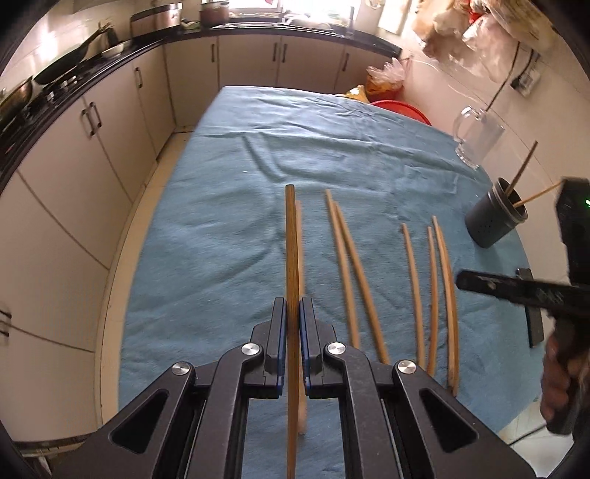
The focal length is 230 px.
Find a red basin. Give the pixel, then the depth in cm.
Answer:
[402,109], 77.2 cm

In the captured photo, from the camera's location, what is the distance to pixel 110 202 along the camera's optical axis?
0.782 m

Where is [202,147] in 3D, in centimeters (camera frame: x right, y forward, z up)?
(-13.2, 29.2, 14.3)

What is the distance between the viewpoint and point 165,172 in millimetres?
1207

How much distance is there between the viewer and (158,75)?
0.889 metres

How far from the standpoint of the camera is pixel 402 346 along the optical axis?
7.73 inches

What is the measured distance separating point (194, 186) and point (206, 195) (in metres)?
0.023

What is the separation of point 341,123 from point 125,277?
108.8 centimetres

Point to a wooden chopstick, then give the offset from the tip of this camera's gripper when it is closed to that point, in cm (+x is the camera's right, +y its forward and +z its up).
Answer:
(291, 243), offset (-0.1, 0.7, 3.6)

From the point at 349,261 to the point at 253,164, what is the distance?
176 mm

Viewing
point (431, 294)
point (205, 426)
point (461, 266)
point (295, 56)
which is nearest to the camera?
point (205, 426)

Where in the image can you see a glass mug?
(476, 136)

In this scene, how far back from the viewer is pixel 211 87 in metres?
1.134

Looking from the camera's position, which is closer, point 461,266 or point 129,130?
point 461,266

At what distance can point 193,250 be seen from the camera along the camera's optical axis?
0.700ft

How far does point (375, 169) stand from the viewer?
32.3cm

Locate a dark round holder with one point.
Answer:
[492, 217]

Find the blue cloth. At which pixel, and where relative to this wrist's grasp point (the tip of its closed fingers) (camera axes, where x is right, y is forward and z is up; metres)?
[229, 228], offset (-0.067, 0.102, 0.052)

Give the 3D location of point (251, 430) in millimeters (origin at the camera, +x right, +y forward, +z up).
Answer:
(-35, 140, -155)

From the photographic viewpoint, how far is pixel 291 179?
282 mm

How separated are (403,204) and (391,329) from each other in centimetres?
18.1

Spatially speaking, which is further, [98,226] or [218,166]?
[98,226]
